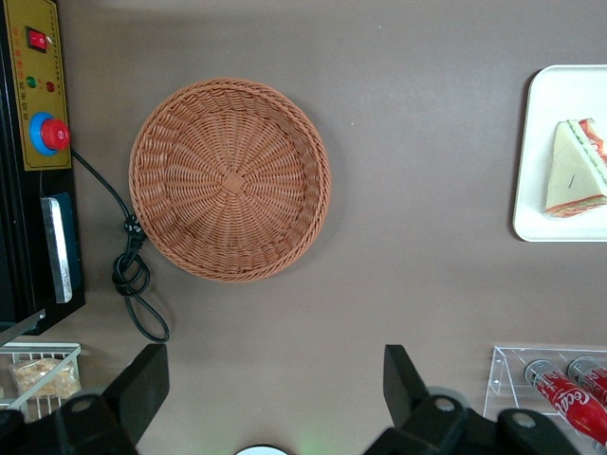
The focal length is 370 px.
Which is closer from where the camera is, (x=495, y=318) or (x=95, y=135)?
(x=95, y=135)

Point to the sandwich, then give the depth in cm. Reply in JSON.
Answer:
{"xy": [576, 171], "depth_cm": 51.3}

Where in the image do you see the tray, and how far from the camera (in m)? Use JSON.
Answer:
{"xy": [559, 96], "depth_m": 0.548}

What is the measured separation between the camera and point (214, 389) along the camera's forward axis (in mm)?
665

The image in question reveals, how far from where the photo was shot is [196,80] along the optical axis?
1.811 feet

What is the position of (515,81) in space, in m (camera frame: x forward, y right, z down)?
(0.546, 0.313, -0.227)

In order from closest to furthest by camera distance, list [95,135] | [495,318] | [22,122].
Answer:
[22,122], [95,135], [495,318]

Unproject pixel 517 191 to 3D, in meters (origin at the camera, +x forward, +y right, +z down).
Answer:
(0.577, 0.333, -0.065)

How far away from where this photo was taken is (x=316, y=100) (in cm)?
55.6

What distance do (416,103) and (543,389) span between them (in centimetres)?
50.7

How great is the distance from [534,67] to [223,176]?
0.49 metres

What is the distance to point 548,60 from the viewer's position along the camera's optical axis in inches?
21.25

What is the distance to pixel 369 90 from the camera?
1.812ft

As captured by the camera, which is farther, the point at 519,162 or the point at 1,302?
the point at 519,162

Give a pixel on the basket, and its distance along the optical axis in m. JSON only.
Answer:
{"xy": [230, 181], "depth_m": 0.567}

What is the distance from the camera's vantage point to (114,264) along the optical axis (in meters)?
0.60

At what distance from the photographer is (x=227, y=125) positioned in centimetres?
55.0

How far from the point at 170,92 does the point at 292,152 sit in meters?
0.21

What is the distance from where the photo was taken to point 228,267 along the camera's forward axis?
0.57 metres

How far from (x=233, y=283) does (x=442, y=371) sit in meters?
0.40
